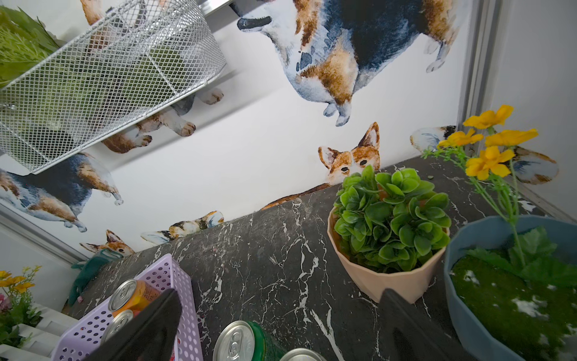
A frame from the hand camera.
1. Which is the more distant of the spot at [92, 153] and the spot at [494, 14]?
When the spot at [92, 153] and the spot at [494, 14] are compared by camera distance, the farther is the spot at [92, 153].
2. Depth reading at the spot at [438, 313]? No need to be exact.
The depth at the spot at [438, 313] is 270 millimeters.
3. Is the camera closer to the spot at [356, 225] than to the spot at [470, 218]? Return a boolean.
true
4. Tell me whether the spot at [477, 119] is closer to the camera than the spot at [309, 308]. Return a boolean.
true
